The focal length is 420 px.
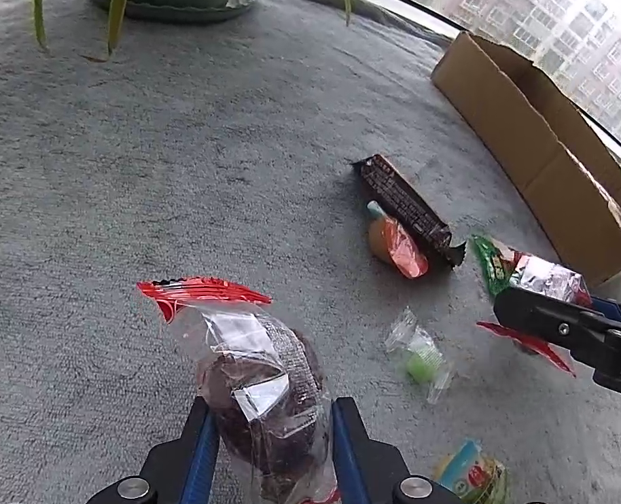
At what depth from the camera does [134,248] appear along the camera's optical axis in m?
0.159

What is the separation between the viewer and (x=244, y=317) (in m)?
0.114

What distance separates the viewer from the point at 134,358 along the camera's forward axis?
136 millimetres

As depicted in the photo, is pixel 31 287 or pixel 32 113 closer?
pixel 31 287

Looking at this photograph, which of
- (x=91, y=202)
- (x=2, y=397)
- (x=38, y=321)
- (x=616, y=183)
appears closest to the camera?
(x=2, y=397)

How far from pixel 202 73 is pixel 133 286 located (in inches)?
6.15

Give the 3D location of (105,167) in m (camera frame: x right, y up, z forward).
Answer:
(-0.094, 0.042, 0.176)

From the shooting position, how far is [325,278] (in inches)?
7.46

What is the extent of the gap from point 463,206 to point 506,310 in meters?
0.111

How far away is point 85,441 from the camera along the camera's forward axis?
0.369 ft

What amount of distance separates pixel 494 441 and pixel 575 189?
20.5 centimetres

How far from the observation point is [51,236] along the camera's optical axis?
146 millimetres

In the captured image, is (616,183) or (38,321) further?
(616,183)

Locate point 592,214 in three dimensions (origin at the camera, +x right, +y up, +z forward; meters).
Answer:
(0.214, 0.035, 0.265)

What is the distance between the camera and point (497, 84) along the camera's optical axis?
0.312m

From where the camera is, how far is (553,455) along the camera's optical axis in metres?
0.189

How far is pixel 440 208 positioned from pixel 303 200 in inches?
3.86

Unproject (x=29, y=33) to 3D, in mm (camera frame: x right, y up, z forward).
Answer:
(-185, 158, 210)

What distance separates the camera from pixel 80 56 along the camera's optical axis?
213 mm

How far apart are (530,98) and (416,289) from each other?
37.7 cm

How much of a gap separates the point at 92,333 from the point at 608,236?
33.0 cm

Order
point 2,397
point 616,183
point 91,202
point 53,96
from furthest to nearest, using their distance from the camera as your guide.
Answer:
point 616,183 → point 53,96 → point 91,202 → point 2,397

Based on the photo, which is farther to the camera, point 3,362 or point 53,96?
point 53,96
